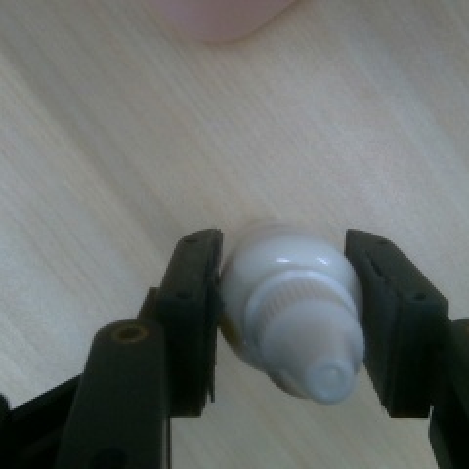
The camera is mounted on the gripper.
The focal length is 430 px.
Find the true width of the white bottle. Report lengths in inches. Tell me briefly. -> Close to 1.1 inches.
